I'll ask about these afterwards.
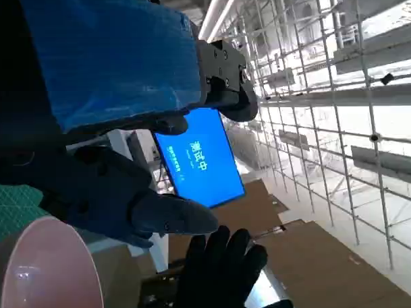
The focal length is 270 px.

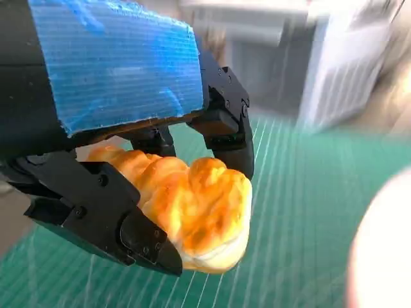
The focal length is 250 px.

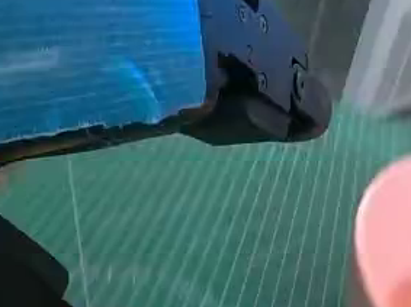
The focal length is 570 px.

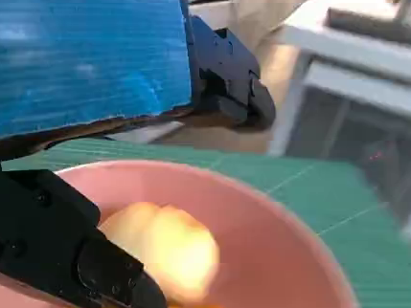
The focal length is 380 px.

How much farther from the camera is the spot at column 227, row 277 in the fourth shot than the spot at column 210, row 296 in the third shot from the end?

0.3 feet

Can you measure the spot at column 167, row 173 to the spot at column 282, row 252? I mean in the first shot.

around 8.0 feet

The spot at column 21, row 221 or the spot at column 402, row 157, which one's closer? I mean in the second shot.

the spot at column 21, row 221

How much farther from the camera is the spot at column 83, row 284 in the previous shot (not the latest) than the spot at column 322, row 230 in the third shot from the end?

0.4 feet

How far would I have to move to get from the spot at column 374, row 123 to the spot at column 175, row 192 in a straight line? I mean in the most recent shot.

around 3.5 feet

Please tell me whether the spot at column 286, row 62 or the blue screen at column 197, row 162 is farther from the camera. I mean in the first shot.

the spot at column 286, row 62

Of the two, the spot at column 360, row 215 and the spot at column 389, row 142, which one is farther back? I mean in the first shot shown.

the spot at column 360, row 215

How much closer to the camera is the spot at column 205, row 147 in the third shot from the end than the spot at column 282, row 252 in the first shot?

9.6 feet

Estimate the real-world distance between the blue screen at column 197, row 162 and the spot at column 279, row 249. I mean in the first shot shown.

around 8.0 feet

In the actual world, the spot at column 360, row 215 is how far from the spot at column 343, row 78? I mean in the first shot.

around 6.0 feet

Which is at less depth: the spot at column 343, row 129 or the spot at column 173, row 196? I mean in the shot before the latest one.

the spot at column 173, row 196

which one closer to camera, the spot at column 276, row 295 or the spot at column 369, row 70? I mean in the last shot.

the spot at column 276, row 295

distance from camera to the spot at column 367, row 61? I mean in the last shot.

around 3.3 feet

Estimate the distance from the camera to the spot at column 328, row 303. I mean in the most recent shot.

around 0.7 feet

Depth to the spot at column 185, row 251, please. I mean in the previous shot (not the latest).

around 1.2 feet

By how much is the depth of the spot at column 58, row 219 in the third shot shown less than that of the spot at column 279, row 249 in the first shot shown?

9.7 feet

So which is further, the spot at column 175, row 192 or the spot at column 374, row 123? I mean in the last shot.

the spot at column 374, row 123

